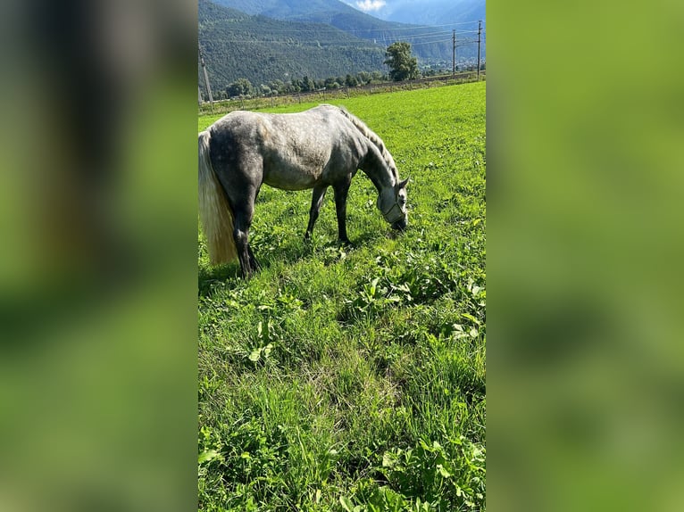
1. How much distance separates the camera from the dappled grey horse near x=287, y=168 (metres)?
4.58 meters.
